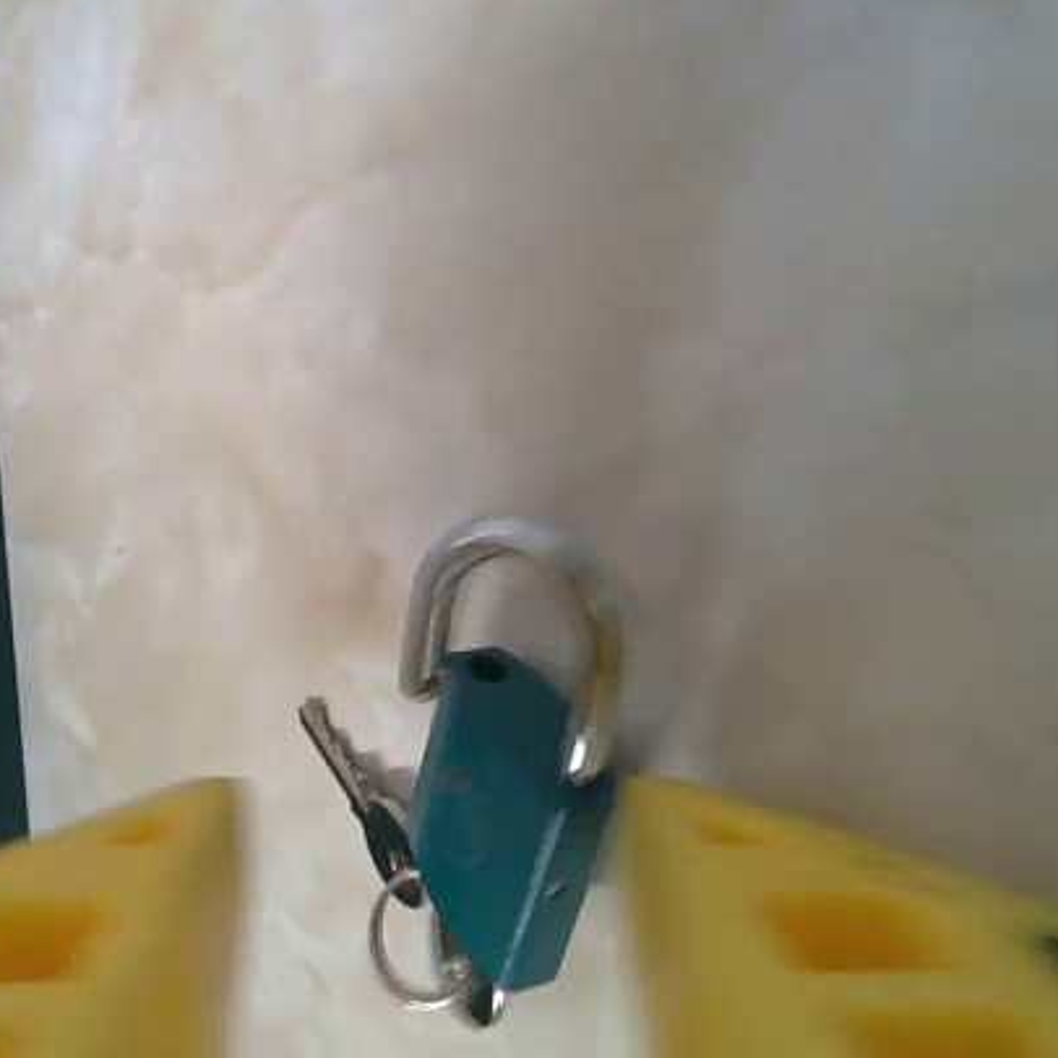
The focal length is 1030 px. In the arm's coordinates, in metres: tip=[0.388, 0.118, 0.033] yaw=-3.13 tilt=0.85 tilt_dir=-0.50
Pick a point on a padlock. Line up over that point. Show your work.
Padlock: pixel (514, 798)
Spot straight below the gripper: (530, 787)
Offset right in the picture ≈ -0.002 m
Offset up in the picture ≈ -0.002 m
Picture right, in the arm's axes = (cos(yaw), sin(yaw)) = (cos(-3.13), sin(-3.13)) = (-1.000, -0.012)
Picture up, in the arm's axes = (-sin(yaw), cos(yaw)) = (0.012, -1.000)
Move = offset right × picture right + offset up × picture up = -0.002 × (-1.000, -0.012) + (-0.002) × (0.012, -1.000) = (0.002, 0.002) m
New position = tip + move = (0.388, 0.118) + (0.002, 0.002) = (0.390, 0.120) m
Distance to move = √(0.002² + 0.002²) = 0.003 m
Lined up before the move (within 0.02 m)? 0.003 < 0.02, so yes
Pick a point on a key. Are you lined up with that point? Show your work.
Key: pixel (386, 835)
Spot straight below the gripper: (530, 787)
Offset right in the picture ≈ -0.030 m
Offset up in the picture ≈ -0.018 m
Picture right, in the arm's axes = (cos(yaw), sin(yaw)) = (cos(-3.13), sin(-3.13)) = (-1.000, -0.012)
Picture up, in the arm's axes = (-sin(yaw), cos(yaw)) = (0.012, -1.000)
Move = offset right × picture right + offset up × picture up = -0.030 × (-1.000, -0.012) + (-0.018) × (0.012, -1.000) = (0.030, 0.018) m
New position = tip + move = (0.388, 0.118) + (0.030, 0.018) = (0.418, 0.136) m
Distance to move = √(0.030² + 0.018²) = 0.035 m
Lined up (within 0.02 m)? 0.035 ≥ 0.02, so no
